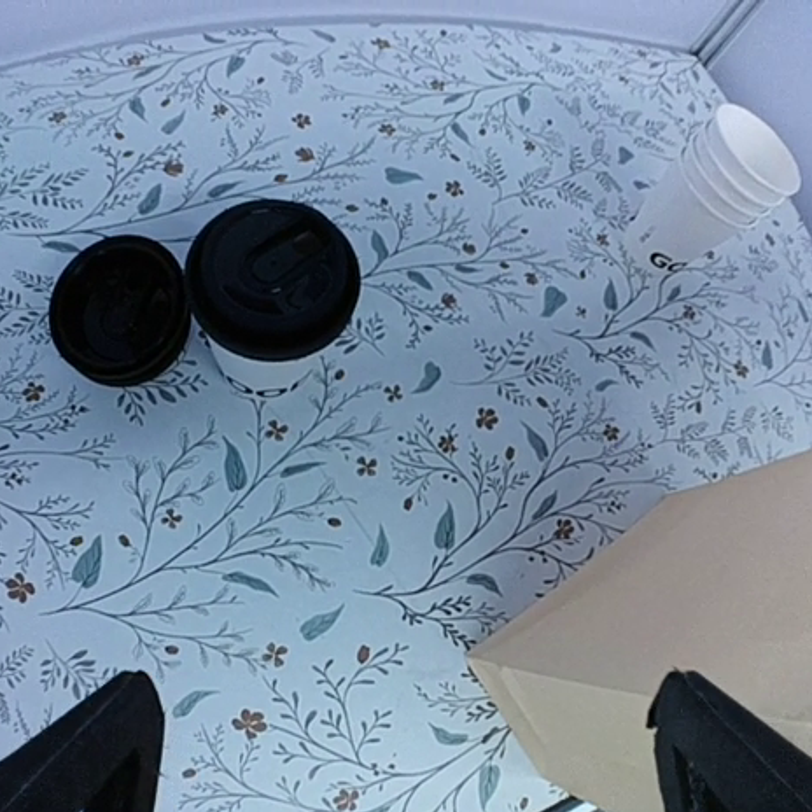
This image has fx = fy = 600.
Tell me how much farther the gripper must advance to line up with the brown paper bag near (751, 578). 105 millimeters.
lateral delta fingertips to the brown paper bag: Right by 146 millimeters.
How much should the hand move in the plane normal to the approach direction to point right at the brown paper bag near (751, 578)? Right by 146 millimeters / down by 71 millimeters.
